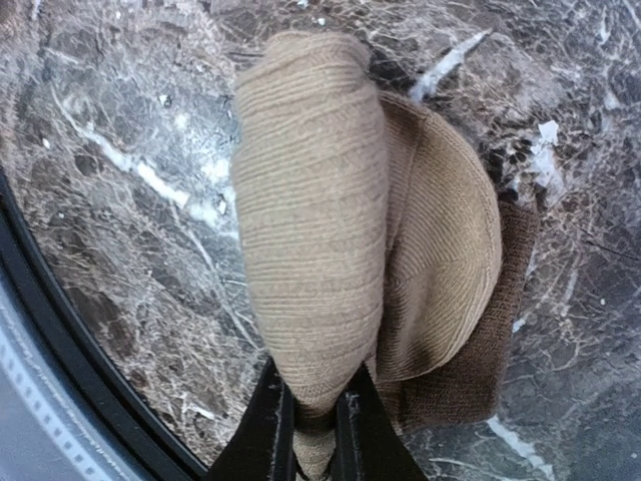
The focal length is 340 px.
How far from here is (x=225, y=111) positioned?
9.4cm

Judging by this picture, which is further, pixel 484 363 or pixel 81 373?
pixel 81 373

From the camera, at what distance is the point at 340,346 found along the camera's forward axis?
0.197 ft

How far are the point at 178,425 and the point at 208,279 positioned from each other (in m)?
0.072

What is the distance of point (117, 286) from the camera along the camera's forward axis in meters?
0.117

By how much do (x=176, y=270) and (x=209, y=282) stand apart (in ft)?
0.043

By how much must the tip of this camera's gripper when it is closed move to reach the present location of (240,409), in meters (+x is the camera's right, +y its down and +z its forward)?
(-0.026, 0.031, 0.032)

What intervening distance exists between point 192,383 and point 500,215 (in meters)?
0.116

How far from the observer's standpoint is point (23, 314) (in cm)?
14.3

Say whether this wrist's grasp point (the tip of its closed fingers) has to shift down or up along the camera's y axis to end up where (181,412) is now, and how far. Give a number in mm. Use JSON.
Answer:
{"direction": "down", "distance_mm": 40}

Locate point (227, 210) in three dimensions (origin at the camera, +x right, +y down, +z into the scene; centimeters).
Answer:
(-2.4, -0.9, 9.9)

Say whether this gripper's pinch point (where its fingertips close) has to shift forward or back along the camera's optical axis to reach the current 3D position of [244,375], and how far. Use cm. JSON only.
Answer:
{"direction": "forward", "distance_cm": 2.9}

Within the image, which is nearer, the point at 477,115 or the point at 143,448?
the point at 477,115

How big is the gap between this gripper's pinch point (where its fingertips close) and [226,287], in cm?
3.9

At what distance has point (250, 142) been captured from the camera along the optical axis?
0.058m

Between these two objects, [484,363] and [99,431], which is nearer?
[484,363]

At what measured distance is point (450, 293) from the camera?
0.074m

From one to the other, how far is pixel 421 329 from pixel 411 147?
0.141ft

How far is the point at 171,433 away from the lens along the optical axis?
127 mm

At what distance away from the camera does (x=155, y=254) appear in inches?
4.30

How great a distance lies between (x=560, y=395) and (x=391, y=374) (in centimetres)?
6.1

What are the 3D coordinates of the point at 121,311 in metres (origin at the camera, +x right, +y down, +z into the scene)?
(-0.074, 0.027, 0.119)

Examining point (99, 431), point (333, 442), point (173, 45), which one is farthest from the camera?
point (99, 431)

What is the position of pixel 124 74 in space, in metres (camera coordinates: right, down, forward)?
(-0.066, -0.060, 0.101)

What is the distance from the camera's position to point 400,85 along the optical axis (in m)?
0.081

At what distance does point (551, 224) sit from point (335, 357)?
0.223ft

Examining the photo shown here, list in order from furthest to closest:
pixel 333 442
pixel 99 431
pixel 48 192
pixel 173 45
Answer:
pixel 99 431 → pixel 48 192 → pixel 173 45 → pixel 333 442
